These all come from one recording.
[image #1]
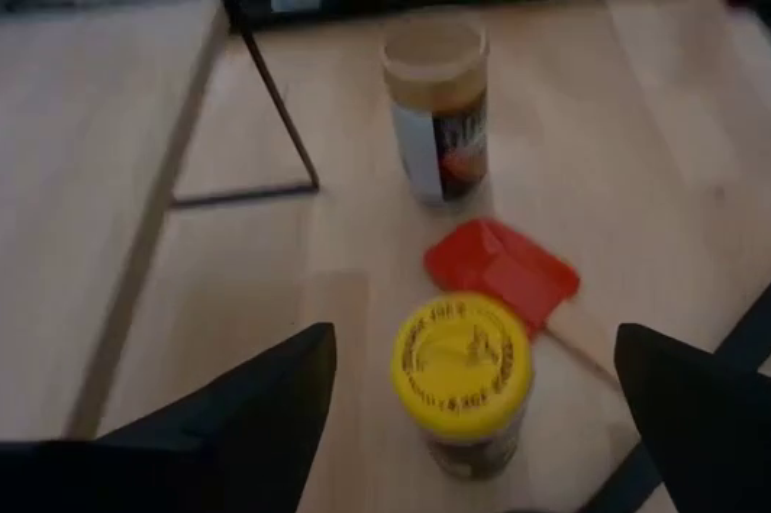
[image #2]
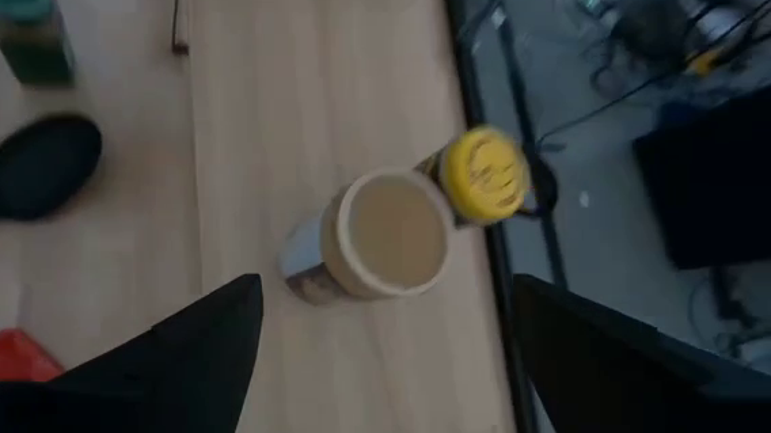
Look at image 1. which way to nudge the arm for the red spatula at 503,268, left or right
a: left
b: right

b

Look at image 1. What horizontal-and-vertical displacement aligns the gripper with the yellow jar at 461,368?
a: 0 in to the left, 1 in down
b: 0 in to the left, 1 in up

a

